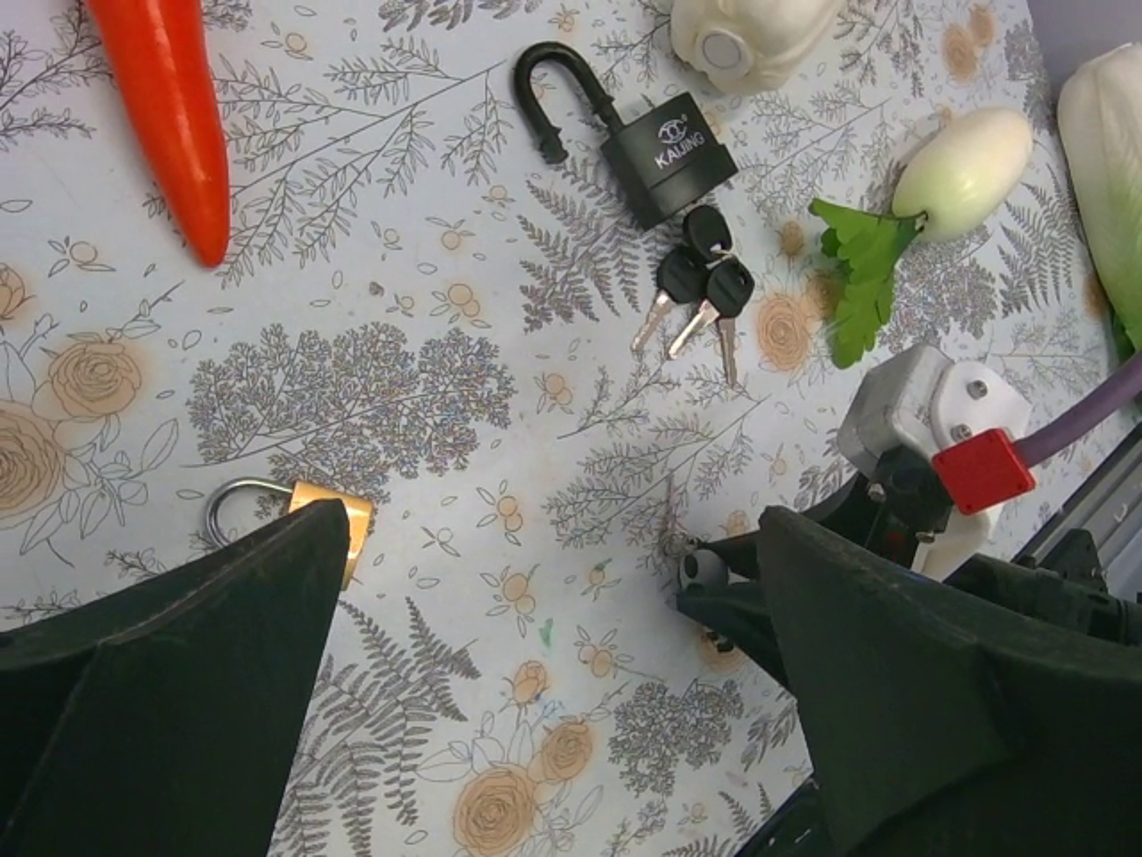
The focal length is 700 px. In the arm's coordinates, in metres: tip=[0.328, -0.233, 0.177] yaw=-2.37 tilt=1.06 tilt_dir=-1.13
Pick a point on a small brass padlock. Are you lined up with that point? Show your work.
Small brass padlock: pixel (363, 504)
Spot straight below the gripper: (368, 510)
Offset right in the picture ≈ -0.003 m
Offset up in the picture ≈ 0.003 m
Picture right, in the arm's axes = (cos(yaw), sin(yaw)) = (cos(-2.37), sin(-2.37)) = (-0.717, -0.697)
Picture up, in the arm's axes = (-sin(yaw), cos(yaw)) = (0.697, -0.717)
Move = offset right * picture right + offset up * picture up = -0.003 * (-0.717, -0.697) + 0.003 * (0.697, -0.717) = (0.004, 0.000) m
Goal = tip + move = (0.328, -0.233) + (0.004, 0.000) = (0.332, -0.233) m
Distance to move = sqrt(0.004^2 + 0.000^2) = 0.004 m
Lined up (within 0.02 m)? 0.004 < 0.02, so yes
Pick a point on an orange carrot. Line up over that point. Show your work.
Orange carrot: pixel (152, 36)
Spot straight below the gripper: (368, 510)
Offset right in the picture ≈ -0.084 m
Offset up in the picture ≈ 0.156 m
Picture right, in the arm's axes = (cos(yaw), sin(yaw)) = (cos(-2.37), sin(-2.37)) = (-0.717, -0.697)
Picture up, in the arm's axes = (-sin(yaw), cos(yaw)) = (0.697, -0.717)
Move = offset right * picture right + offset up * picture up = -0.084 * (-0.717, -0.697) + 0.156 * (0.697, -0.717) = (0.169, -0.053) m
Goal = tip + move = (0.328, -0.233) + (0.169, -0.053) = (0.497, -0.286) m
Distance to move = sqrt(0.169^2 + (-0.053)^2) = 0.177 m
Lined up before the move (within 0.02 m)? 0.177 >= 0.02, so no
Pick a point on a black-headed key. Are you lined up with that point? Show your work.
Black-headed key: pixel (707, 236)
Spot straight below the gripper: (368, 510)
Offset right in the picture ≈ 0.160 m
Offset up in the picture ≈ 0.137 m
Picture right, in the arm's axes = (cos(yaw), sin(yaw)) = (cos(-2.37), sin(-2.37)) = (-0.717, -0.697)
Picture up, in the arm's axes = (-sin(yaw), cos(yaw)) = (0.697, -0.717)
Move = offset right * picture right + offset up * picture up = 0.160 * (-0.717, -0.697) + 0.137 * (0.697, -0.717) = (-0.019, -0.210) m
Goal = tip + move = (0.328, -0.233) + (-0.019, -0.210) = (0.309, -0.443) m
Distance to move = sqrt((-0.019)^2 + (-0.210)^2) = 0.211 m
Lined up (within 0.02 m)? 0.211 >= 0.02, so no
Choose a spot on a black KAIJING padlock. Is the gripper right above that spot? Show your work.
Black KAIJING padlock: pixel (668, 161)
Spot straight below the gripper: (368, 510)
Offset right in the picture ≈ 0.129 m
Offset up in the picture ≈ 0.166 m
Picture right, in the arm's axes = (cos(yaw), sin(yaw)) = (cos(-2.37), sin(-2.37)) = (-0.717, -0.697)
Picture up, in the arm's axes = (-sin(yaw), cos(yaw)) = (0.697, -0.717)
Move = offset right * picture right + offset up * picture up = 0.129 * (-0.717, -0.697) + 0.166 * (0.697, -0.717) = (0.023, -0.209) m
Goal = tip + move = (0.328, -0.233) + (0.023, -0.209) = (0.351, -0.442) m
Distance to move = sqrt(0.023^2 + (-0.209)^2) = 0.210 m
Lined up (within 0.02 m)? 0.210 >= 0.02, so no
